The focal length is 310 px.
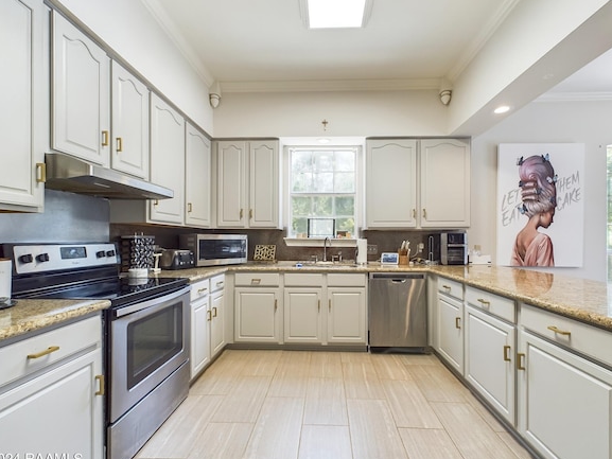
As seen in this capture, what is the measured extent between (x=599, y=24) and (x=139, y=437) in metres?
3.15

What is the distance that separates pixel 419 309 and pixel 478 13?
8.26ft

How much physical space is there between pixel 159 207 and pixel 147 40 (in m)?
1.18

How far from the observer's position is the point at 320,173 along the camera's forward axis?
12.8 ft

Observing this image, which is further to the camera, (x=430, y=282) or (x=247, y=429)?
(x=430, y=282)

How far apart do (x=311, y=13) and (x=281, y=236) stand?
89.8 inches

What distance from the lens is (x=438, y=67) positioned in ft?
10.1

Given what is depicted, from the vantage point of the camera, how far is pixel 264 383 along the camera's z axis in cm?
247

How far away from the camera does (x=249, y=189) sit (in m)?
3.51

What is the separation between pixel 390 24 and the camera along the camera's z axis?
2443 millimetres

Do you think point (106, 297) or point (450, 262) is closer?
point (106, 297)

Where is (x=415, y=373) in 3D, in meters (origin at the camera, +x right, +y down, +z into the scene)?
(0.93, 1.22, 2.63)

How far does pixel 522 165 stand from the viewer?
3.44m

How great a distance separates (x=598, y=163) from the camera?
340cm

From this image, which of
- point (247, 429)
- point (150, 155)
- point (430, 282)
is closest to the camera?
point (247, 429)

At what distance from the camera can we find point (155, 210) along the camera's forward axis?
241cm

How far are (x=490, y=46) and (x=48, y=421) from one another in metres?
3.47

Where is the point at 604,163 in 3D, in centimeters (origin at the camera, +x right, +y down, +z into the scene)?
(334, -74, 339)

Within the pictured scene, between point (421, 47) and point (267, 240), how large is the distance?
8.30ft

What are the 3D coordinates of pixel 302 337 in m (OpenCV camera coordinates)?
(-0.03, 1.08, 3.13)

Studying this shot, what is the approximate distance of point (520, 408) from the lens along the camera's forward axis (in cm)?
164

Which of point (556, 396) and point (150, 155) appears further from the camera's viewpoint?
point (150, 155)

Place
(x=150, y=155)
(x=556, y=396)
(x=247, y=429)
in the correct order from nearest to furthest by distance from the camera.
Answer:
1. (x=556, y=396)
2. (x=247, y=429)
3. (x=150, y=155)
